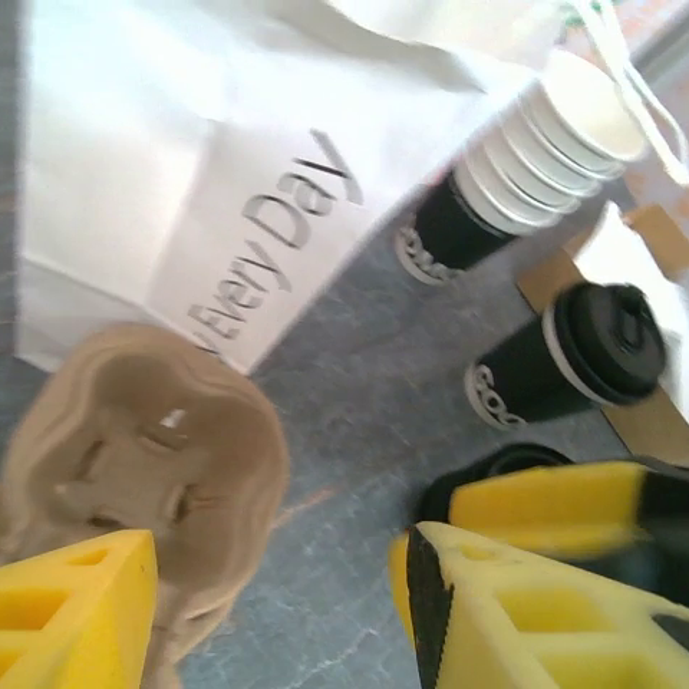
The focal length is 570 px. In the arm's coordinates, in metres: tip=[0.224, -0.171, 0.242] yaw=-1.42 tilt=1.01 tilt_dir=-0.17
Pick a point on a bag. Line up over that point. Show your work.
Bag: pixel (178, 172)
Where the gripper would land: (78, 614)
Error right in the picture ≈ -0.014 m (measured in the arm's xy plane; from this camera angle, the point appears right of the landing spot)
Error up in the picture ≈ 0.115 m
Picture right, in the arm's axes = (cos(yaw), sin(yaw)) = (cos(-1.42), sin(-1.42)) = (0.150, -0.989)
Picture up, in the arm's axes = (-sin(yaw), cos(yaw)) = (0.989, 0.150)
Move = error right × picture right + error up × picture up = -0.014 × (0.150, -0.989) + 0.115 × (0.989, 0.150) = (0.112, 0.031) m
New position = tip + move = (0.224, -0.171) + (0.112, 0.031) = (0.336, -0.140) m
Distance to move = √(0.112² + 0.031²) = 0.116 m
Lined up to begin with (within 0.02 m)? 0.116 ≥ 0.02, so no
